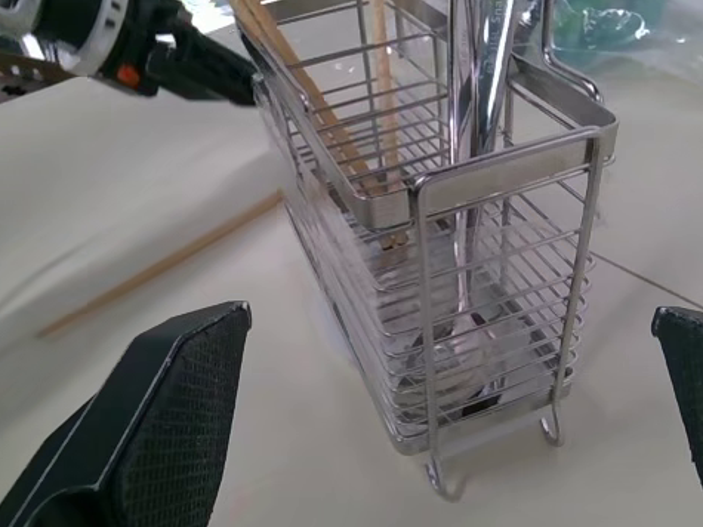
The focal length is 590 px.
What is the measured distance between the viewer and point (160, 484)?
6.5 cm

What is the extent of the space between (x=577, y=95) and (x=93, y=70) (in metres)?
0.27

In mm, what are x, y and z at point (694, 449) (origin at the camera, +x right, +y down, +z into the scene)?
(53, 29, 87)

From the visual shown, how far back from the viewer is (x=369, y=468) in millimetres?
254

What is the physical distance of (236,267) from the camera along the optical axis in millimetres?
380

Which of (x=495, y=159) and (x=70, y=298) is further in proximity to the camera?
(x=70, y=298)

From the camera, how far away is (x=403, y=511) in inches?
9.29

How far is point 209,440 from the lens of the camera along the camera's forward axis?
81 mm

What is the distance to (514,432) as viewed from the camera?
0.844 feet

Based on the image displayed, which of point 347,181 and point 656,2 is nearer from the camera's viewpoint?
point 347,181

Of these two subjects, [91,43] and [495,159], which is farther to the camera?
[91,43]

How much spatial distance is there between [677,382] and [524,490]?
161 mm

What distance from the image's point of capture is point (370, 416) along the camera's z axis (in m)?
0.28

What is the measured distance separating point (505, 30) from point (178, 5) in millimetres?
227

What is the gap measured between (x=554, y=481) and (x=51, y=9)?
32.9 cm

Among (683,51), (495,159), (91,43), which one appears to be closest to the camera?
(495,159)

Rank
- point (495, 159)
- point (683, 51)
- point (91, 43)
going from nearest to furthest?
point (495, 159) < point (91, 43) < point (683, 51)

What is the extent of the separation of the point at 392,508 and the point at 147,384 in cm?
19.6

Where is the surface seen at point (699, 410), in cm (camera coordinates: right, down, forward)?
(5.3, 2.2, 8.6)

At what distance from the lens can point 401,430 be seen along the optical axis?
0.780 feet

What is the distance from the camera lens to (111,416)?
2.48 inches

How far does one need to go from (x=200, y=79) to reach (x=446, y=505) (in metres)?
0.28

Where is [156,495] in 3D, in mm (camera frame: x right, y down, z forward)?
(-22, 26, 64)
